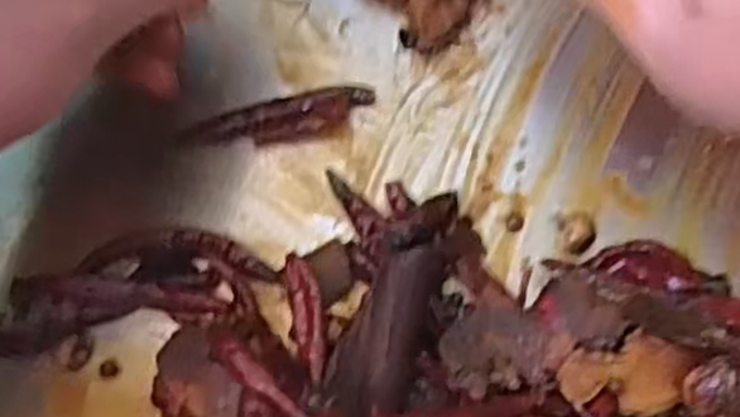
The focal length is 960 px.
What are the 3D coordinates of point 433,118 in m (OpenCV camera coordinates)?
(0.021, -0.029, 0.311)

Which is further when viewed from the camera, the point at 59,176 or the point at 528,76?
the point at 59,176

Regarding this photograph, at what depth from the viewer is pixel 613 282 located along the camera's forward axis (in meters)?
0.284

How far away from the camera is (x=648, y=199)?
0.300 meters

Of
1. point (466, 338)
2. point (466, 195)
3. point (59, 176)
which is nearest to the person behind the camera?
point (466, 338)

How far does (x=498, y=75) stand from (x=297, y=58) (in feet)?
0.216

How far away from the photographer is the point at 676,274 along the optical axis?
0.941ft

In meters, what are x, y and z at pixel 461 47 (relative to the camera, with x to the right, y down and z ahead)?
(0.030, -0.053, 0.315)

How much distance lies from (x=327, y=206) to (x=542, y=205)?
0.068 metres

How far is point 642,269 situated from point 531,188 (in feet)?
0.144

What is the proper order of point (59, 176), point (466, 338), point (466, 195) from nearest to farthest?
point (466, 338) → point (466, 195) → point (59, 176)

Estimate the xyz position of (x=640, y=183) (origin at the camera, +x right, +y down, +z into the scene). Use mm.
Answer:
(87, -8, 304)

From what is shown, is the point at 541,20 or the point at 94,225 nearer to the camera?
the point at 541,20

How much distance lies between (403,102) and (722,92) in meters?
0.108

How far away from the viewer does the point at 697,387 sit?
0.873 ft

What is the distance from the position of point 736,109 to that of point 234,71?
0.522 ft

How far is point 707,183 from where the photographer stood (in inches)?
11.78

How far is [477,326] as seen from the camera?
0.277 meters

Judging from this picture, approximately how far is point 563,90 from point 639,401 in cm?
10.4

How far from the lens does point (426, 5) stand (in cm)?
31.3

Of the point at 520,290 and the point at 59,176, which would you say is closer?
the point at 520,290

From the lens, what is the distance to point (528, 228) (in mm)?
301

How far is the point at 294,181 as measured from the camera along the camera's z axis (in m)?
0.311
